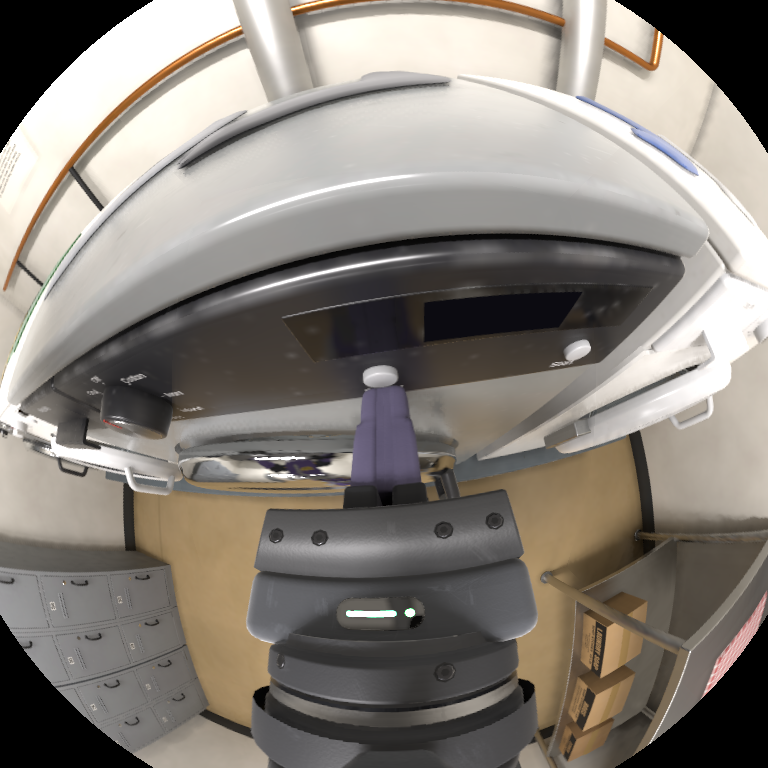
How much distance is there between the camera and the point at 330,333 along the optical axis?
9.0cm

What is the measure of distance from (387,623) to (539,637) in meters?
1.542

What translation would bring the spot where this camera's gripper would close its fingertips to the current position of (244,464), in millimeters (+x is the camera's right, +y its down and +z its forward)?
(-127, 65, 85)

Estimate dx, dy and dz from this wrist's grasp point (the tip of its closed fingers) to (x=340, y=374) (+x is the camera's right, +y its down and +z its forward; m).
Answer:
(-0.021, -0.012, -0.008)

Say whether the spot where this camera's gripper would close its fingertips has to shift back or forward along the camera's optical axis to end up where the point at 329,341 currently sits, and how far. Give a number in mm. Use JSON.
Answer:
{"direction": "back", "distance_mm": 36}

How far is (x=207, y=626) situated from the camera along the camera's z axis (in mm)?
872

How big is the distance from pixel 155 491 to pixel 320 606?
694 millimetres

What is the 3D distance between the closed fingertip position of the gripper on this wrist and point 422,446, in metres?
0.164

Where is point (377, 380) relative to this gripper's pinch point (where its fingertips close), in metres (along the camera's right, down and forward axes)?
(-0.004, -0.009, -0.008)

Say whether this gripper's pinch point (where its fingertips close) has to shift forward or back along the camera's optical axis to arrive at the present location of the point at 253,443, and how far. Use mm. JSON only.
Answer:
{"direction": "forward", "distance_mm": 89}

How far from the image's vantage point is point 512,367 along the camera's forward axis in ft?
0.438

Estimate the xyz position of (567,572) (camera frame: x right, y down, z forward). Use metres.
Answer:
(0.865, 0.888, 0.841)

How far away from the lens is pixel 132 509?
1.177 m

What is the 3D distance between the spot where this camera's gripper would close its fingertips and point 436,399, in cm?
6.1

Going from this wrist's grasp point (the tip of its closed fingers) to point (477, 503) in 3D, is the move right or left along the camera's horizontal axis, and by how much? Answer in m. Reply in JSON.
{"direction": "right", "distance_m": 0.023}

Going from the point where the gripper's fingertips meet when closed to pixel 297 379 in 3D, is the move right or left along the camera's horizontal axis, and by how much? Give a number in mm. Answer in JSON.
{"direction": "left", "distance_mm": 41}

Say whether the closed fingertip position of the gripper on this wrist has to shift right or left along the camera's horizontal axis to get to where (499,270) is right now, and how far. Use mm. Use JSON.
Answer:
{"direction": "right", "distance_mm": 32}

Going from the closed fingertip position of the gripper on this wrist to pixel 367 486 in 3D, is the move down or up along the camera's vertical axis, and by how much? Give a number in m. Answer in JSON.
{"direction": "down", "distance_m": 0.024}

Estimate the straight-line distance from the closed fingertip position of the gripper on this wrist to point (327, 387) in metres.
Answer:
0.030

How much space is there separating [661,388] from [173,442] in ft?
2.072
